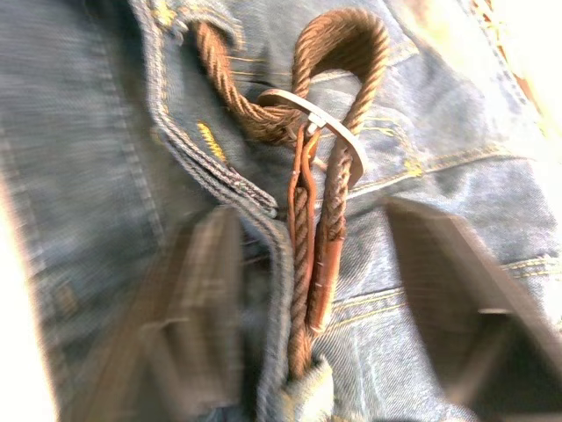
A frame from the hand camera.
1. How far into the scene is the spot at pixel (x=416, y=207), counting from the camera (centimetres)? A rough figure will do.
8 cm
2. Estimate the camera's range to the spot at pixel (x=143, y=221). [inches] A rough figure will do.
5 in
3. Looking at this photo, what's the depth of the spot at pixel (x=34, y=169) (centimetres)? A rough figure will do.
11 cm
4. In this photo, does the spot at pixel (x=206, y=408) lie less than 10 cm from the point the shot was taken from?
Yes
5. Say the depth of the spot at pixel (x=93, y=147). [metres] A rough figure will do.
0.12 m
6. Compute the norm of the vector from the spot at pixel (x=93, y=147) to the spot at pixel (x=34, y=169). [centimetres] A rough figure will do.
2 cm
